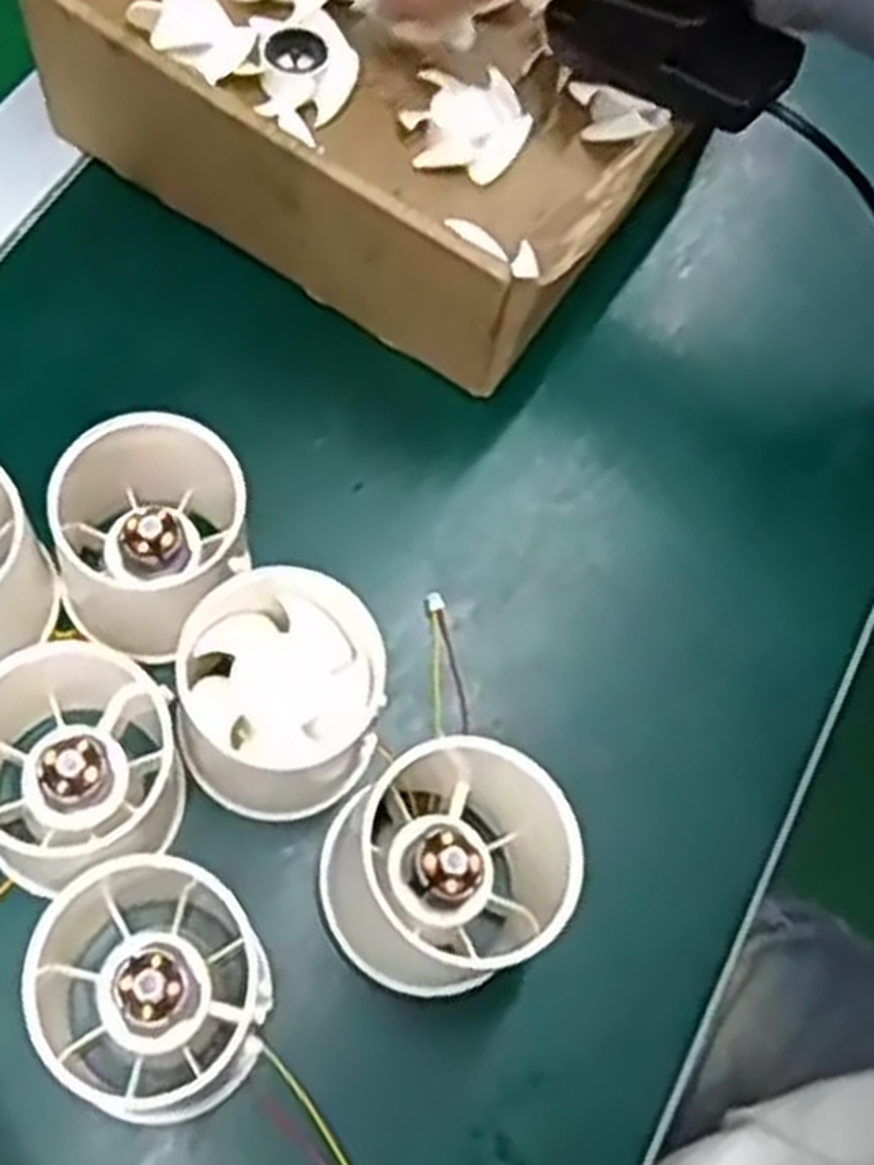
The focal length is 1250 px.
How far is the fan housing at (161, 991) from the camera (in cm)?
30.7
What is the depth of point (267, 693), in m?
0.318
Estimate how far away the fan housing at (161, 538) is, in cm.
35.5
